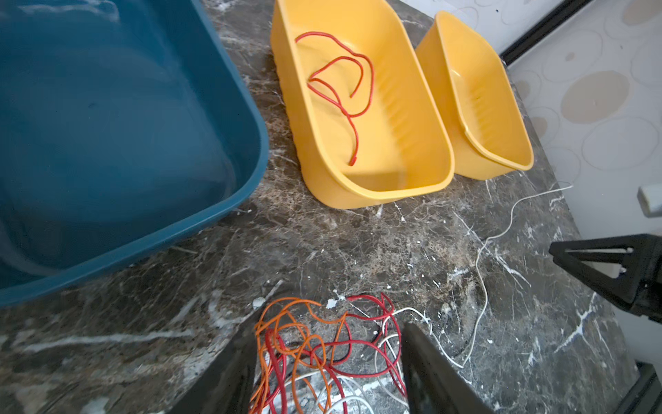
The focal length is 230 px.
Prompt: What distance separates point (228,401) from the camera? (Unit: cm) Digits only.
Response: 7.1

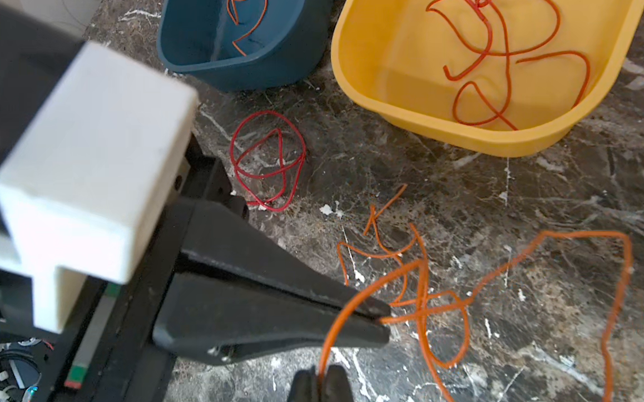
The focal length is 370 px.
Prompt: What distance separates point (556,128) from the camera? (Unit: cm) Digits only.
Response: 18.0

